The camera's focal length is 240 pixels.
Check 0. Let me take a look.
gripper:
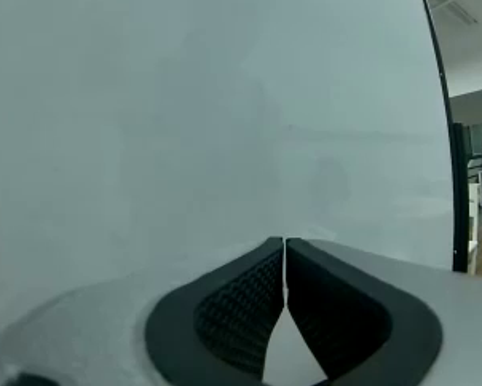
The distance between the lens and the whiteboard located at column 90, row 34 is 15.4 centimeters.
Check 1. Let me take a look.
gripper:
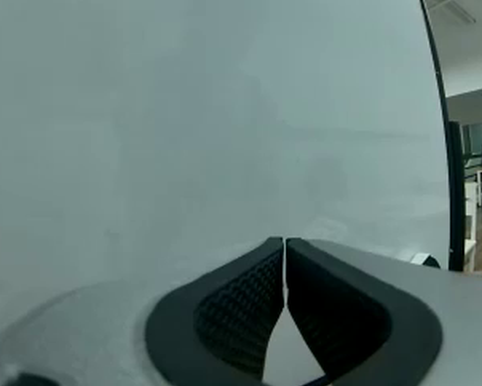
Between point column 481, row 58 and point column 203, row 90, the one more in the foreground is point column 203, row 90.
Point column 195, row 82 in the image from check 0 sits 18.6 centimeters from the camera.
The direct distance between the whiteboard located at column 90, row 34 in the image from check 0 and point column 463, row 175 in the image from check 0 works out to 54.9 centimeters.
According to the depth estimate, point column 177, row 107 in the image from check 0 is 18.4 centimeters from the camera.
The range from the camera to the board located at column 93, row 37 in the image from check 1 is 15.8 centimeters.
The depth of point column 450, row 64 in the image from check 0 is 295.1 centimeters.
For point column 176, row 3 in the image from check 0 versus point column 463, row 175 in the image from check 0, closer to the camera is point column 176, row 3 in the image from check 0.
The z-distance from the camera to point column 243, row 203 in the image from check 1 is 21.5 centimeters.
